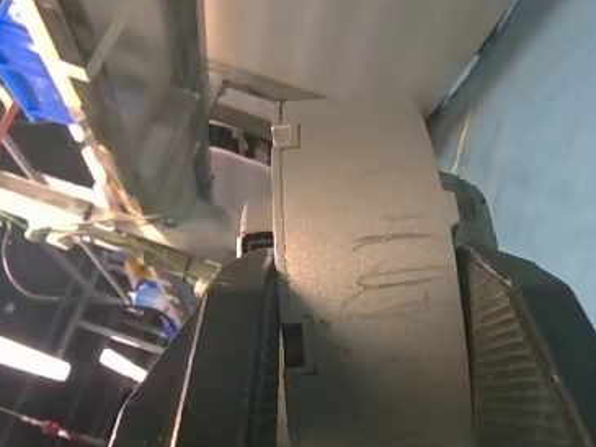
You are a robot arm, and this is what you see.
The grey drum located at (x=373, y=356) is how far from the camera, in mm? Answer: Roughly 87 mm from the viewpoint.
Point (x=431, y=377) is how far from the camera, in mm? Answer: Roughly 87 mm from the viewpoint.
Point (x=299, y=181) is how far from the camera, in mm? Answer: Roughly 97 mm from the viewpoint.
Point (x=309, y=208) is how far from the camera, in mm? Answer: Roughly 95 mm from the viewpoint.
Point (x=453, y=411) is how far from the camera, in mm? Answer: Roughly 88 mm from the viewpoint.
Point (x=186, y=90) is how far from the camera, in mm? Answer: Roughly 960 mm from the viewpoint.
